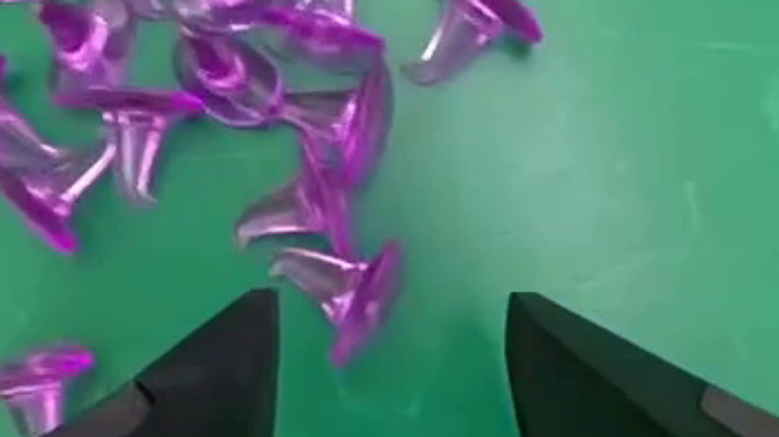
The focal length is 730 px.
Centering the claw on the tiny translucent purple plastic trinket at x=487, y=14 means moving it 19 millimetres right and 41 millimetres up.
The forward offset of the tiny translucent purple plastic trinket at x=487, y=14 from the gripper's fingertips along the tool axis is 39 millimetres.
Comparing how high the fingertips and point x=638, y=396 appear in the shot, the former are higher.
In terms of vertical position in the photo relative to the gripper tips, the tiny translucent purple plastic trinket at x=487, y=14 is further up.
